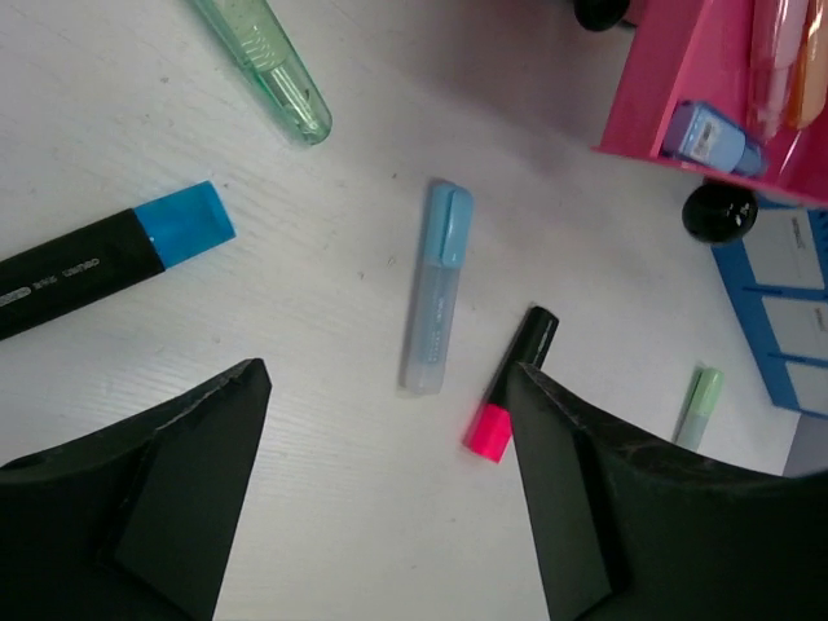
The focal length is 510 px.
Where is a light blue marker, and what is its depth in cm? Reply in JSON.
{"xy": [435, 304], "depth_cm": 28.1}
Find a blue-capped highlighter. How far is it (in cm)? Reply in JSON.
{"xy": [104, 252], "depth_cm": 19.0}
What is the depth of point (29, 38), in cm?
18.0
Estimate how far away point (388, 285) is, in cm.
27.7
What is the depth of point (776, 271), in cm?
43.0
